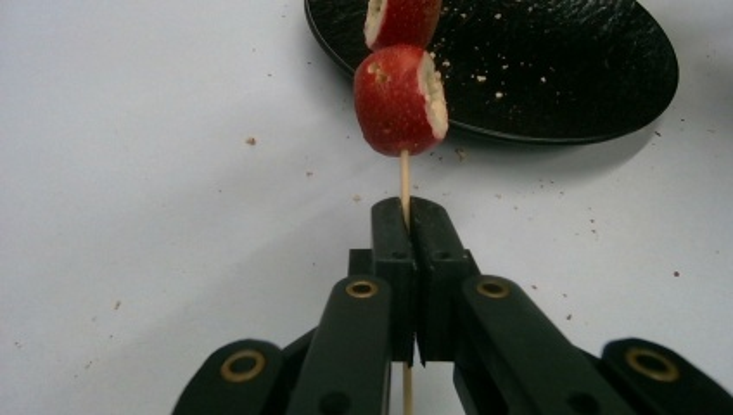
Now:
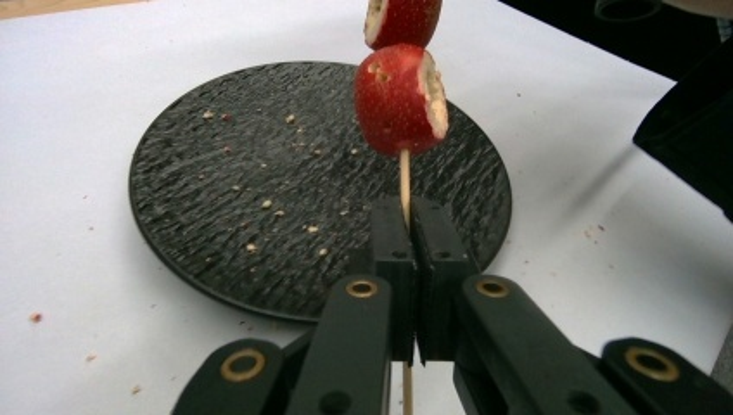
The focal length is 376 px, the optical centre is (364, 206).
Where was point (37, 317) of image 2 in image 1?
[250, 141]
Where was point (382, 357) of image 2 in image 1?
on the gripper
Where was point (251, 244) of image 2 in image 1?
hidden
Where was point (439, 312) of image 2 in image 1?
on the gripper
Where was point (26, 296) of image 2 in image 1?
[235, 125]
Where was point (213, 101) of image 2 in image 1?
out of view
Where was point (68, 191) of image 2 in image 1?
[235, 44]
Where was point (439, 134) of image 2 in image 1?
on the gripper
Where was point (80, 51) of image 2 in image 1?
out of view
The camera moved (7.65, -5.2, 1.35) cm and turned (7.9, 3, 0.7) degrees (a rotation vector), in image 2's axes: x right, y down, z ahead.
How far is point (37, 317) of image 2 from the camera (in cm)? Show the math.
In image 1: (250, 141)
Lens distortion: small
Corrected for the turn = (250, 141) rotated by (-7.9, -3, -0.7) degrees = (229, 194)
Disparity in x = 229 - 37 = 192 px
Pixels from centre = 229 - 364 = -135 px
Depth = (focal length * move right - pixels from centre * move ahead) / disparity = (376 * 7.65 - (-135) * 1.35) / 192 = (2876.4 - (-182.25)) / 192 = 3058.65 / 192 = 15.9 cm
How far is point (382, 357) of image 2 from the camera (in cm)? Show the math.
In image 1: it moves with the camera, so can't triangulate
Estimated depth ≈ 5.4 cm
